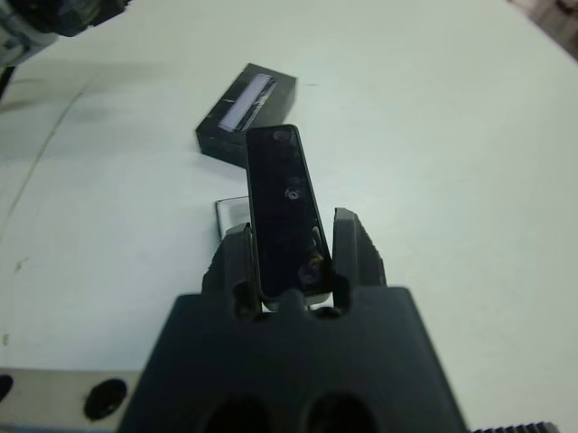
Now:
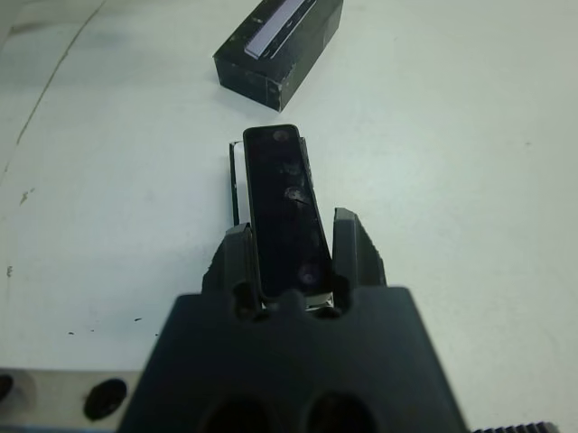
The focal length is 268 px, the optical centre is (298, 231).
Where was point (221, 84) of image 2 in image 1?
[202, 152]
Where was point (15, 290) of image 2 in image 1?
[13, 355]
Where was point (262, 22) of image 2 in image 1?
[233, 102]
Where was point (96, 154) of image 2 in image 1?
[88, 220]
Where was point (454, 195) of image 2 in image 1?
[406, 230]
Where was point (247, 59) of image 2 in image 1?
[222, 132]
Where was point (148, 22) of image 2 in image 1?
[131, 101]
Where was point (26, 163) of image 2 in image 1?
[19, 233]
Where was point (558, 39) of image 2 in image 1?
[474, 95]
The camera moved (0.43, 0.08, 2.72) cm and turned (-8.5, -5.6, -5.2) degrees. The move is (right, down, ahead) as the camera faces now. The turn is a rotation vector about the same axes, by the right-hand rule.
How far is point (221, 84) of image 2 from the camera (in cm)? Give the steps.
Match in image 1: (202, 152)
Lens distortion: small
With the camera's turn undone = (202, 152) rotated by (8.5, 5.6, 5.2) degrees = (235, 102)
Parallax in y = 102 - 84 = 18 px
Pixels from centre = 102 - 231 = -129 px
Depth = (focal length * move down - pixels from centre * move ahead) / parallax = (268 * 0.08 - (-129) * 2.72) / 18 = (21.44 - (-350.88)) / 18 = 372.32 / 18 = 20.7 cm
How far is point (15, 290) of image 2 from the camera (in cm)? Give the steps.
Match in image 1: (13, 355)
Lens distortion: too large to triangulate
Estimated depth ~ 15.0 cm
